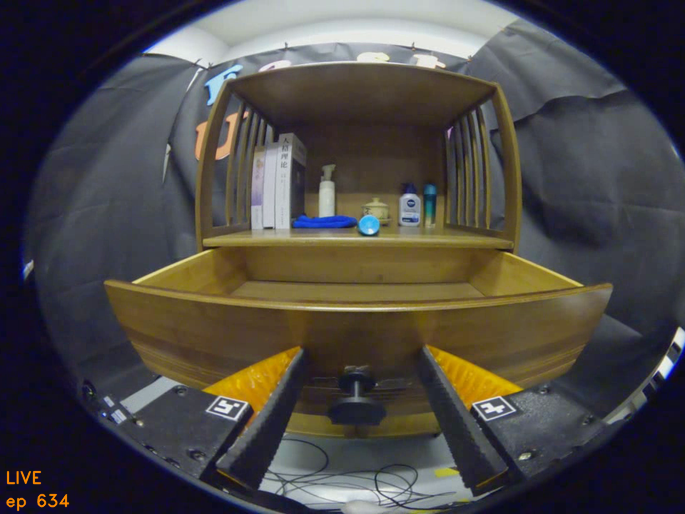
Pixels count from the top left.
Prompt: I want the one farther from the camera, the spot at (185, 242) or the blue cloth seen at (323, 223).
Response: spot at (185, 242)

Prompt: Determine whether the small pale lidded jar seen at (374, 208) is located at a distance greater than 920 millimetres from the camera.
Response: No.

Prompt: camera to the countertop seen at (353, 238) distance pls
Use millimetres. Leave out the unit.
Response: 323

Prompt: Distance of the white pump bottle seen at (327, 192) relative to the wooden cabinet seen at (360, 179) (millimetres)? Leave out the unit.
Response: 110

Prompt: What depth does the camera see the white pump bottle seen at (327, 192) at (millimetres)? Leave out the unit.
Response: 601

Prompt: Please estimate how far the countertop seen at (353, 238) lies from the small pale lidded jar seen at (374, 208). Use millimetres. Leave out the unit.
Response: 279

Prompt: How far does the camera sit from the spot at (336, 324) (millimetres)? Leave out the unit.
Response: 134

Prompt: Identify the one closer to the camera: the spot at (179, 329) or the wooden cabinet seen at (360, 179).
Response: spot at (179, 329)

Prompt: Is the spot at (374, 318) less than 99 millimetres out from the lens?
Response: No.

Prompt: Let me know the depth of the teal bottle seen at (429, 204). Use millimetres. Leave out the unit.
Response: 611

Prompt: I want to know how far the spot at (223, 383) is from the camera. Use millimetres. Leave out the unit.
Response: 88

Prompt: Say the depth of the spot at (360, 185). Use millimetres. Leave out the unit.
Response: 632

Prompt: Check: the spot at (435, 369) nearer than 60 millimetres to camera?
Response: No.

